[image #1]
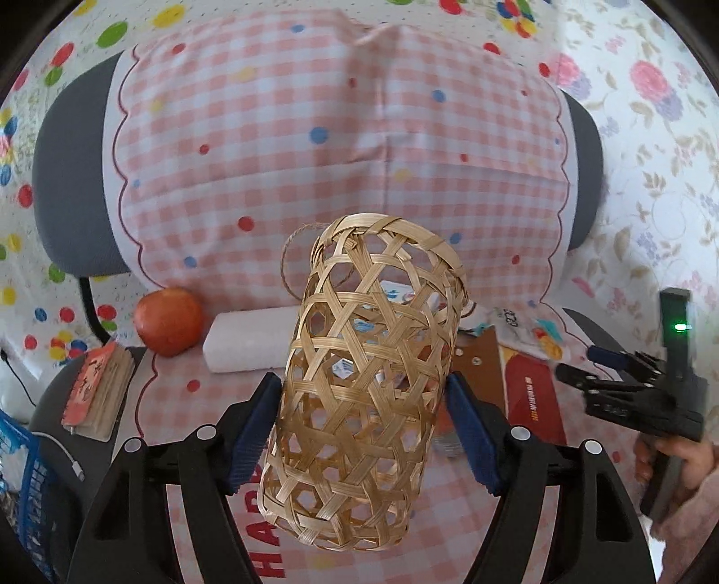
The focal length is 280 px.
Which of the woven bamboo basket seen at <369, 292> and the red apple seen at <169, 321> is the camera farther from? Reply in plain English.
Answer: Between the red apple seen at <169, 321> and the woven bamboo basket seen at <369, 292>, the one that lies farther from the camera is the red apple.
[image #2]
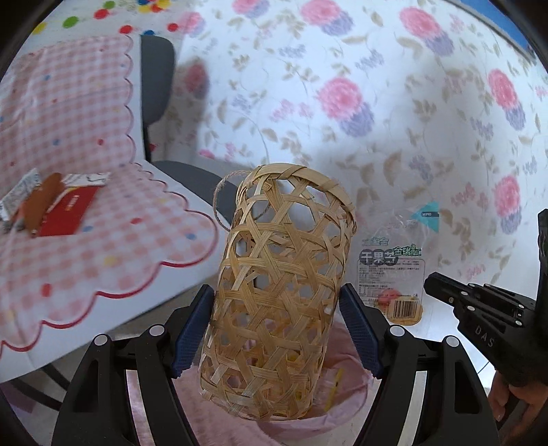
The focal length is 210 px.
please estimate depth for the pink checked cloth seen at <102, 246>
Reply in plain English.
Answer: The pink checked cloth seen at <102, 246> sits 176 millimetres from the camera.
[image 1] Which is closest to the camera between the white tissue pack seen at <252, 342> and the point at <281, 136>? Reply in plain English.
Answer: Of the white tissue pack seen at <252, 342> and the point at <281, 136>, the shallower in depth is the point at <281, 136>.
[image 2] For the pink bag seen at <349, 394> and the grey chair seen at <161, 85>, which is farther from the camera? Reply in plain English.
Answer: Looking at the pink bag seen at <349, 394> and the grey chair seen at <161, 85>, the one further back is the grey chair.
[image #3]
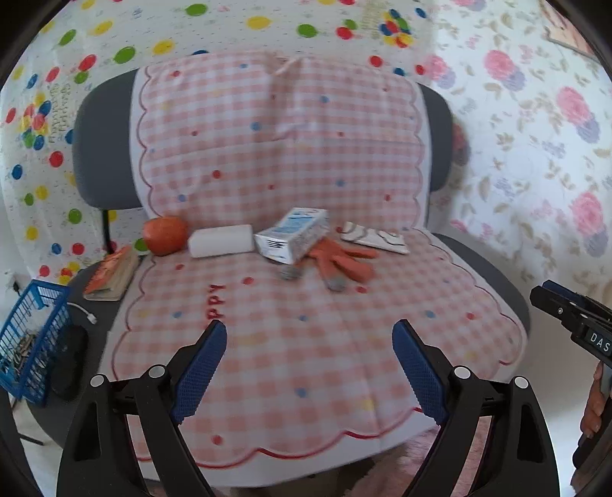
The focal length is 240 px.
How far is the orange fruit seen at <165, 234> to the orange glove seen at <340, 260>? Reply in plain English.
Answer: Measured in 3D, the distance from the orange fruit seen at <165, 234> to the orange glove seen at <340, 260> is 285 millimetres.
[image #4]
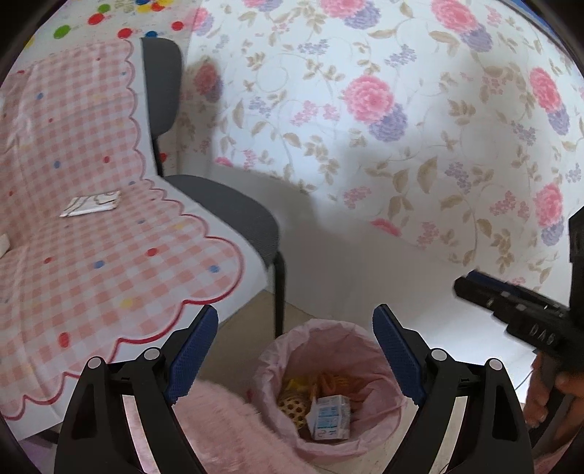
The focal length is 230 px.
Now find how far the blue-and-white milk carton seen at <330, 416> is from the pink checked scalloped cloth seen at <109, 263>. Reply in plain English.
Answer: From the pink checked scalloped cloth seen at <109, 263> to the blue-and-white milk carton seen at <330, 416> it is 479 millimetres.
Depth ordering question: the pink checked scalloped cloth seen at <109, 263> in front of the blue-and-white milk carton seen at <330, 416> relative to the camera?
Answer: yes
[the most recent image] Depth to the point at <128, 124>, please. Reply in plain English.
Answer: The point at <128, 124> appears at a camera distance of 308 millimetres.
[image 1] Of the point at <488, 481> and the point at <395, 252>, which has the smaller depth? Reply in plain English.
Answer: Looking at the point at <488, 481> and the point at <395, 252>, what sits nearer the lens is the point at <488, 481>.
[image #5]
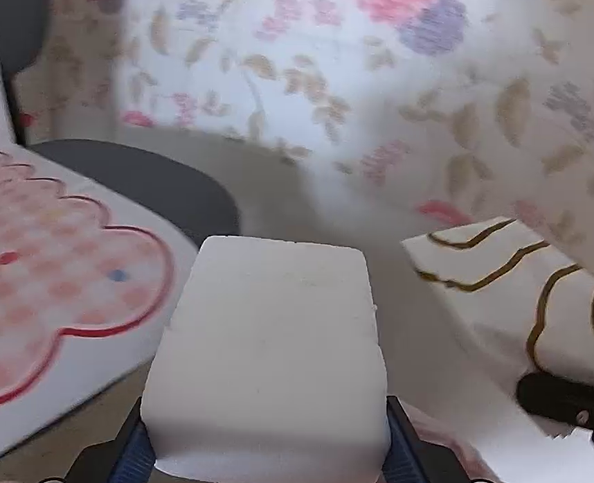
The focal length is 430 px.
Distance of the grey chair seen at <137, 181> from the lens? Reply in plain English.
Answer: Relative to the camera, the grey chair seen at <137, 181> sits at a depth of 330 millimetres.
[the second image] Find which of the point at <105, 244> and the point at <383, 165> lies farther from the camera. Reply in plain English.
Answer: Comparing the point at <383, 165> and the point at <105, 244>, the more distant object is the point at <383, 165>.
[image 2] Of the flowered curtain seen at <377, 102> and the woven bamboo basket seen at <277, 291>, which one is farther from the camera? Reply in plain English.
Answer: From the camera's viewpoint, the farther of the woven bamboo basket seen at <277, 291> and the flowered curtain seen at <377, 102> is the flowered curtain.
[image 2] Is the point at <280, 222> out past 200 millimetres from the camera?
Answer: no
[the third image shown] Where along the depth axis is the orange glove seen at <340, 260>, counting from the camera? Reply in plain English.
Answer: The distance between the lens and the orange glove seen at <340, 260> is 333 millimetres.
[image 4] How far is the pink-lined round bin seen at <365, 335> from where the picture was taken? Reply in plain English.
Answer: In camera coordinates, the pink-lined round bin seen at <365, 335> has a depth of 415 millimetres.
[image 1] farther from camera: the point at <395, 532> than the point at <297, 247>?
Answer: no
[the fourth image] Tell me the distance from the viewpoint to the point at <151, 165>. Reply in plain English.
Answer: The z-distance from the camera to the point at <151, 165> is 392 millimetres.
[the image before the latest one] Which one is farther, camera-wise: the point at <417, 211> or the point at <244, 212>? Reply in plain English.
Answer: Depth comparison of the point at <417, 211> and the point at <244, 212>: the farther is the point at <417, 211>.
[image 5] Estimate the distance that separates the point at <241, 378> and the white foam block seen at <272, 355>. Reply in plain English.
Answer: Going straight from the point at <241, 378> to the white foam block seen at <272, 355> covers 12 millimetres.
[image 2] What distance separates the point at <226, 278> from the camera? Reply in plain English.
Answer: As far as I can tell, the point at <226, 278> is 113 millimetres from the camera.
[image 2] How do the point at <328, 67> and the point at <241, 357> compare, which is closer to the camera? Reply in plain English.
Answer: Of the point at <328, 67> and the point at <241, 357>, the shallower in depth is the point at <241, 357>.
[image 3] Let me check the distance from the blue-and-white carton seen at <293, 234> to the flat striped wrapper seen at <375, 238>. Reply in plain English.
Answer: The distance from the blue-and-white carton seen at <293, 234> to the flat striped wrapper seen at <375, 238> is 179 millimetres.
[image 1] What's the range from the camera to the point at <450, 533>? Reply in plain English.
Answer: As far as I can tell, the point at <450, 533> is 132 millimetres from the camera.
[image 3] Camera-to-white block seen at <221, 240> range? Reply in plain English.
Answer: The picture puts the white block seen at <221, 240> at a depth of 346 millimetres.
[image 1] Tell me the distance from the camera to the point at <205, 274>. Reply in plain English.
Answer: The point at <205, 274> sits 253 millimetres from the camera.
